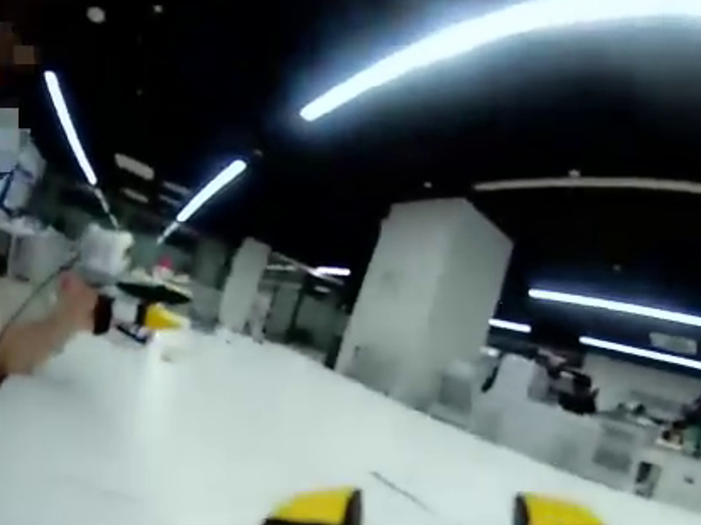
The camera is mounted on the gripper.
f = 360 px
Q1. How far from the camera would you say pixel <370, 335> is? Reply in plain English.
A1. From the lens, pixel <370, 335> is about 3.42 meters away.

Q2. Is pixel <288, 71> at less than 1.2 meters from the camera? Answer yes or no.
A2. no

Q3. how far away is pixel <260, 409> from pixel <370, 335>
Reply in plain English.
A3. The distance separating pixel <370, 335> and pixel <260, 409> is roughly 2.85 meters.

